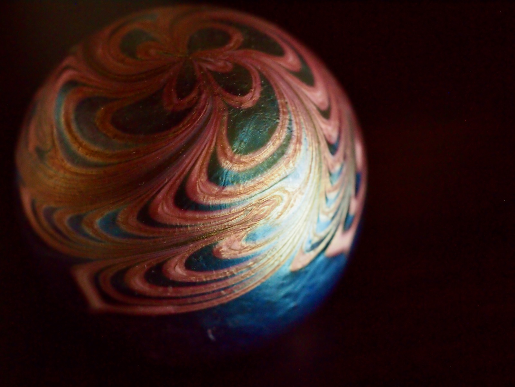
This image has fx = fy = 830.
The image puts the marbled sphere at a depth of 7 inches.
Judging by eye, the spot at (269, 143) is 7 inches from the camera.
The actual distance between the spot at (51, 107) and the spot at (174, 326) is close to 2 inches.
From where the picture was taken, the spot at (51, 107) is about 7 inches away.
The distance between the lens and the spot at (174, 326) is 7 inches.
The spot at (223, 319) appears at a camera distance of 7 inches.
